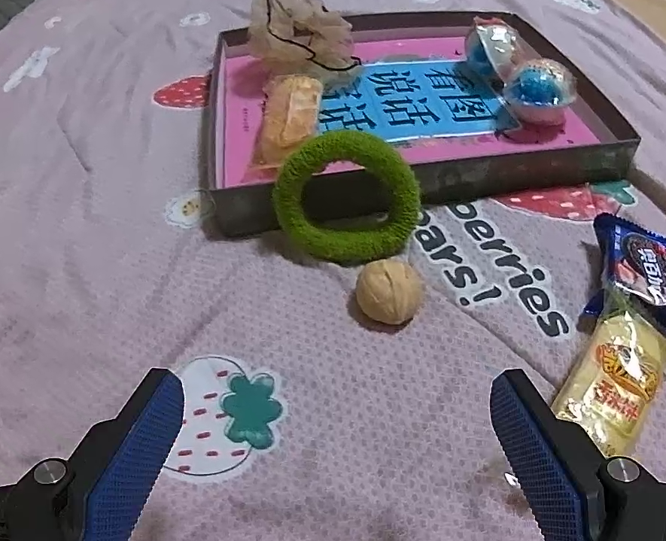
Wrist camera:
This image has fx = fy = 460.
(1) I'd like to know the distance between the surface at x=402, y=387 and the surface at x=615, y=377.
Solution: 94 mm
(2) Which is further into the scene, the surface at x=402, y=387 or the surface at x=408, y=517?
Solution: The surface at x=402, y=387
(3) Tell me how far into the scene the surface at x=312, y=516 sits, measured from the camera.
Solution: 165 mm
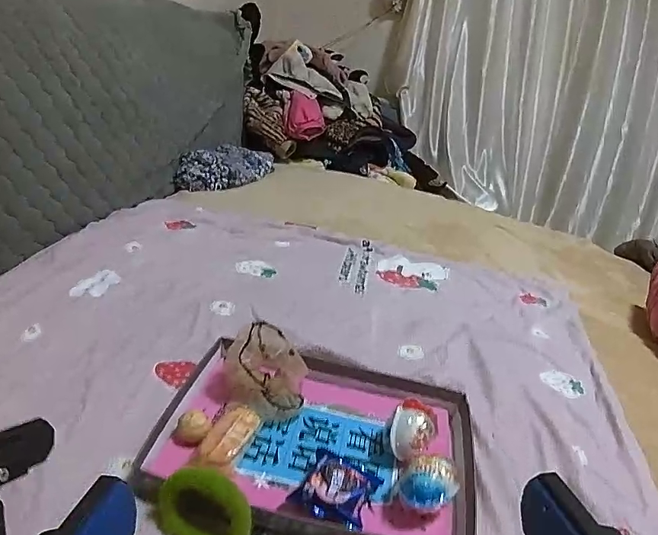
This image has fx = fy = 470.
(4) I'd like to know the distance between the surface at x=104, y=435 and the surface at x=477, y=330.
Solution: 551 mm
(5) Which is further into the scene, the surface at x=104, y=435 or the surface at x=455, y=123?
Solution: The surface at x=455, y=123
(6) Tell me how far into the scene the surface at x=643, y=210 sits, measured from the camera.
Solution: 2461 mm
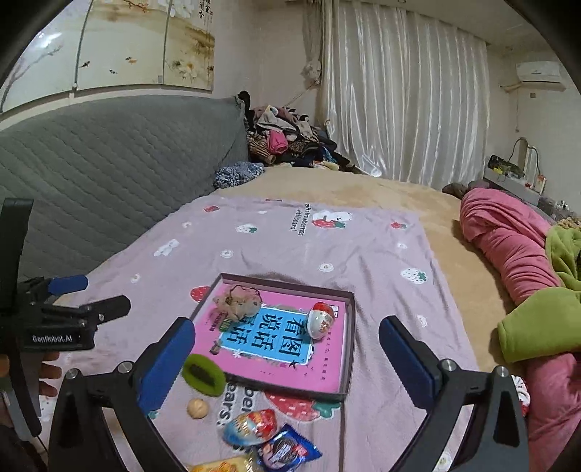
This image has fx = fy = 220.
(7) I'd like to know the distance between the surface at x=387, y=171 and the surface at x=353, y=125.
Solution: 642 mm
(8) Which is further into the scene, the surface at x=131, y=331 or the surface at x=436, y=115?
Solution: The surface at x=436, y=115
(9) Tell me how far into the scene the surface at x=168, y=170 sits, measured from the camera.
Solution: 879 mm
